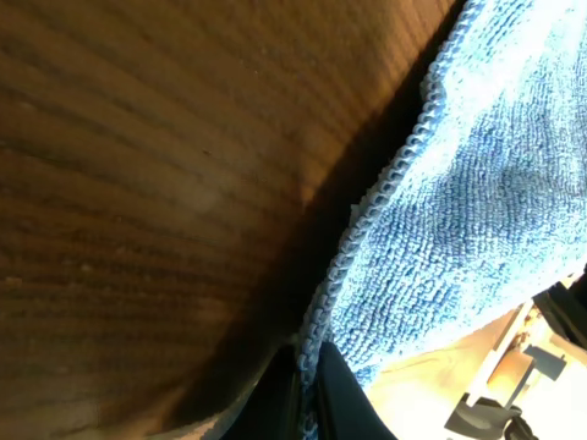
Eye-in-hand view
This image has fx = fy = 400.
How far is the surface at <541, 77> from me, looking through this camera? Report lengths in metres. ~0.138m.
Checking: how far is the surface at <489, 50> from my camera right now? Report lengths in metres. ~0.109m.
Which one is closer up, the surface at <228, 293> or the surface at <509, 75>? The surface at <228, 293>.
